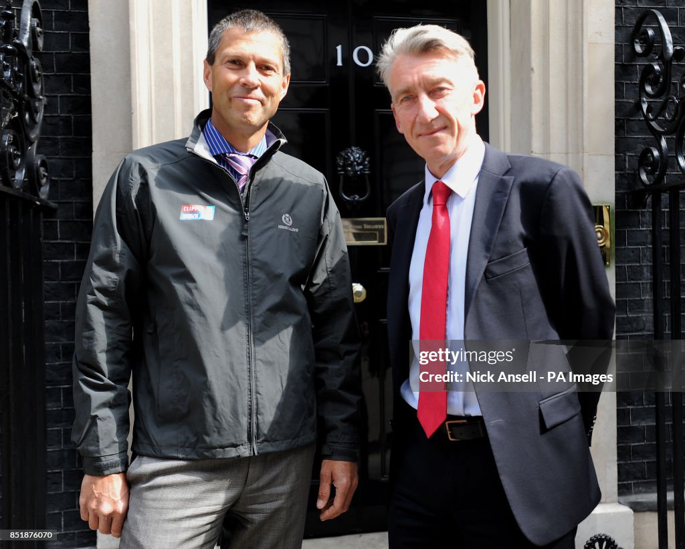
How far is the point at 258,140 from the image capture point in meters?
2.28

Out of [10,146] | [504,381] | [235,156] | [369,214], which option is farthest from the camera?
[369,214]

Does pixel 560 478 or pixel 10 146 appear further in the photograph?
pixel 10 146

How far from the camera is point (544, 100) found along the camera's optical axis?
3539mm

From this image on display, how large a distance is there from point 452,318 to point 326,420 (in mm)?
618

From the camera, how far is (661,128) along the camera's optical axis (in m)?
3.44

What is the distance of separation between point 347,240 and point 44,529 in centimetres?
208

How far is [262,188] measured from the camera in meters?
2.22

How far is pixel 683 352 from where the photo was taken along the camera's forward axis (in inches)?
124

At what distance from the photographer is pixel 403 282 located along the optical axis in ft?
7.11

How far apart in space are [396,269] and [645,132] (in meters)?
2.28

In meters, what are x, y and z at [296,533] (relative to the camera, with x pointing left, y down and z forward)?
(0.16, 0.89, 2.23)

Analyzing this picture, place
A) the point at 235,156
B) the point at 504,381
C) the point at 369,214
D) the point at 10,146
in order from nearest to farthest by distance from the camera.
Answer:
1. the point at 504,381
2. the point at 235,156
3. the point at 10,146
4. the point at 369,214

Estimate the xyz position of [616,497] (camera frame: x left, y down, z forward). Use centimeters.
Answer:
(-154, 125, 364)

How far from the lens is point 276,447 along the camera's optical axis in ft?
6.86

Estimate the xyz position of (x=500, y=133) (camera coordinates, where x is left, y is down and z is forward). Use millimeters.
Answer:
(-922, -823, 3768)

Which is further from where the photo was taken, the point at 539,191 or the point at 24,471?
the point at 24,471

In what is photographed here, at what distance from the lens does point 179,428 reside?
6.68 feet

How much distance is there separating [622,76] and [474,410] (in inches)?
104

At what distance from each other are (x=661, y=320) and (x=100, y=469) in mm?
2730

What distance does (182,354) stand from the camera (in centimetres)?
205

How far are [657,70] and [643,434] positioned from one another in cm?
203

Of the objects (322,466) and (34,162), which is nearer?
(322,466)
